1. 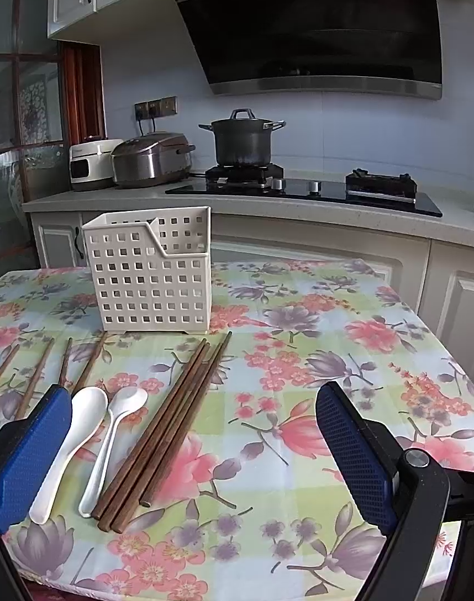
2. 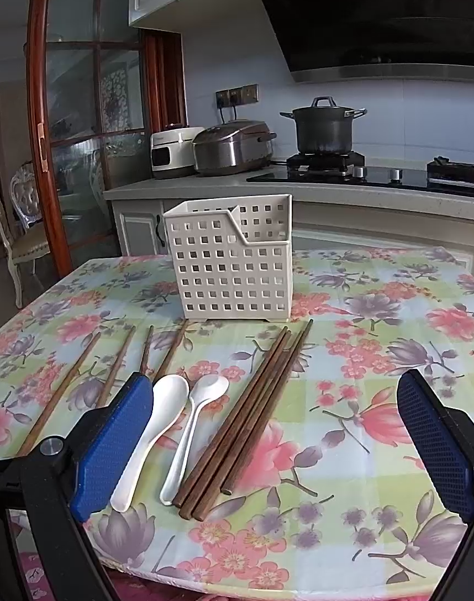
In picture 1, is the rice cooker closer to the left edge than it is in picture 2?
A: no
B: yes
B
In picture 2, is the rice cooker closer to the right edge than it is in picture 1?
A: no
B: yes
B
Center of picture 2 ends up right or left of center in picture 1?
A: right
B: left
B
